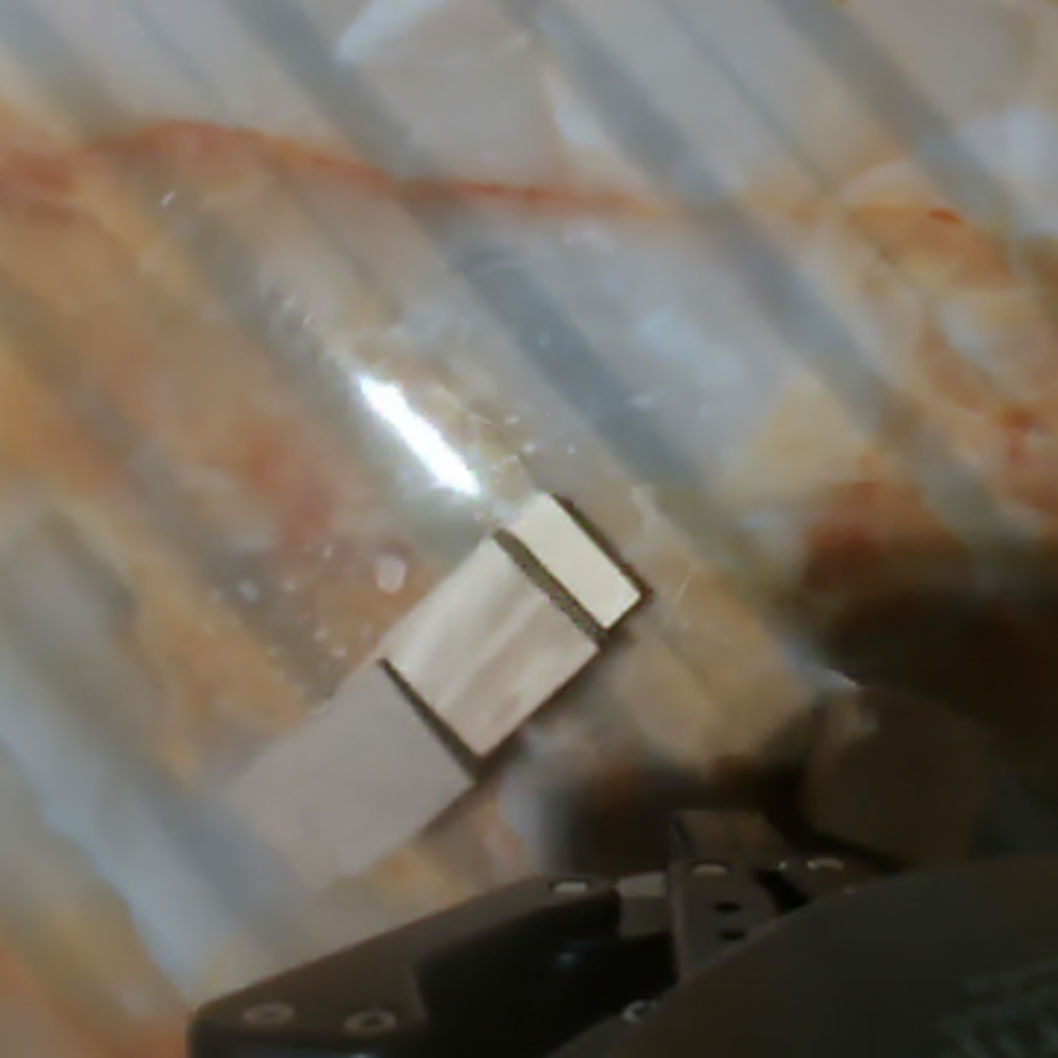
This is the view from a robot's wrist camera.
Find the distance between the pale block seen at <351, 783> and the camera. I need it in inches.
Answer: 9.6 inches or so.
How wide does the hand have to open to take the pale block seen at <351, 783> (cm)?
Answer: 2.7 centimetres wide.
